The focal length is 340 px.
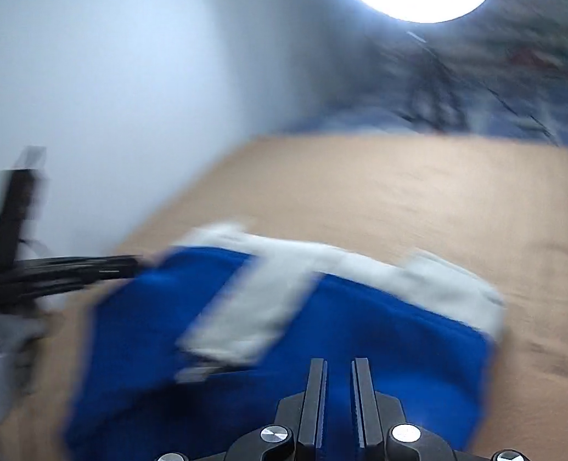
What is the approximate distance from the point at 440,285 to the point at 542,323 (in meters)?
0.094

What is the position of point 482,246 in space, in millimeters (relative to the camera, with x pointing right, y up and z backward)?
(191, -11, -288)

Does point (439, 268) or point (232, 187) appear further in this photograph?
point (232, 187)

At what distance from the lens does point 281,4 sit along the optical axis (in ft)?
2.443

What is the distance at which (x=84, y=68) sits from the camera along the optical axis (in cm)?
45.2

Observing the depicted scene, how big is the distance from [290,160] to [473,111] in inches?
16.70

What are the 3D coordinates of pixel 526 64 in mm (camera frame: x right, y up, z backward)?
(688, 545, -742)

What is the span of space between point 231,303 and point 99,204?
1.317ft

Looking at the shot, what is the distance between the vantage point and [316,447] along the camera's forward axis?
6.9cm

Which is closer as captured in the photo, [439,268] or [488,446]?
[488,446]

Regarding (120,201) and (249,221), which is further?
(120,201)

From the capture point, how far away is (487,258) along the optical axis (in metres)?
0.274

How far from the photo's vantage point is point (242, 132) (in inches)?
29.42

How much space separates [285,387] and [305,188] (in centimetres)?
34.6

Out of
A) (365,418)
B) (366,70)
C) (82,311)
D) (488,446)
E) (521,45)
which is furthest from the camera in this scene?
(366,70)

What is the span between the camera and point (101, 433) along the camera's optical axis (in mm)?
194

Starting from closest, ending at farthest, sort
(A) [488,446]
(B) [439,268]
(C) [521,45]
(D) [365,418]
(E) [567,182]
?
(D) [365,418] → (A) [488,446] → (B) [439,268] → (E) [567,182] → (C) [521,45]

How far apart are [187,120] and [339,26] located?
635 mm

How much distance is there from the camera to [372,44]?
101.0 cm

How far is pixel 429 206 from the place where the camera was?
0.370 m

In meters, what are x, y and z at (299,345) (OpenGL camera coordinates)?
(0.009, -0.075, -0.213)

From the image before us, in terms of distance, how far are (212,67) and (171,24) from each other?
13.8 centimetres

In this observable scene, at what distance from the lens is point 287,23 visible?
77.9cm
